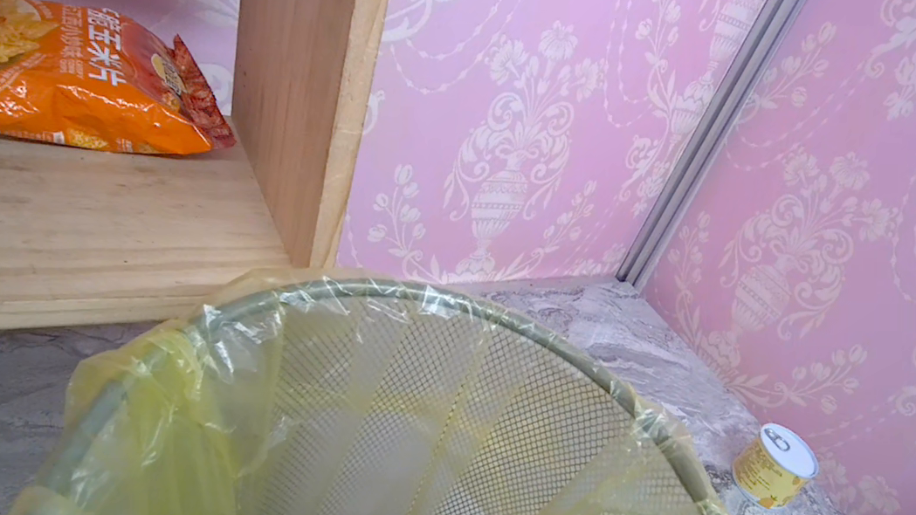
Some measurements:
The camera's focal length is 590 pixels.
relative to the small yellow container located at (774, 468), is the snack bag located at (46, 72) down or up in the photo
up
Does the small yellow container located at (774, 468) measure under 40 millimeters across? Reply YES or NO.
NO
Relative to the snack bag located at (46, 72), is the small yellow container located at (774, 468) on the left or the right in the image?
right
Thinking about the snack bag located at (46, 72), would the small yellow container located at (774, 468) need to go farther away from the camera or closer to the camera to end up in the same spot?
closer
